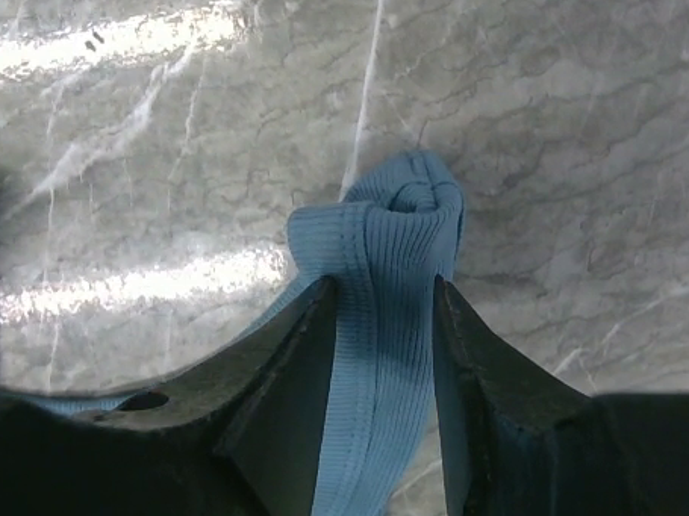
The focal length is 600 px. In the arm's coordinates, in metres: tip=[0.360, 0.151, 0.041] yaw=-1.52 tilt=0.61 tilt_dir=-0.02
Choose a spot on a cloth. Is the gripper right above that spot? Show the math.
Cloth: pixel (388, 239)
Where the gripper would land: (380, 276)
Gap right in the picture ~ 0.002 m
Gap up in the picture ~ 0.011 m
Picture right, in the arm's axes = (cos(yaw), sin(yaw)) = (cos(-1.52), sin(-1.52)) = (0.051, -0.999)
Picture up, in the arm's axes = (-sin(yaw), cos(yaw)) = (0.999, 0.051)
Move = gap right * picture right + gap up * picture up = 0.002 * (0.051, -0.999) + 0.011 * (0.999, 0.051) = (0.011, -0.001) m
New position = tip + move = (0.360, 0.151) + (0.011, -0.001) = (0.371, 0.150) m
Distance to move = sqrt(0.011**2 + (-0.001)**2) = 0.011 m
Lined up (within 0.02 m)? 0.011 < 0.02, so yes
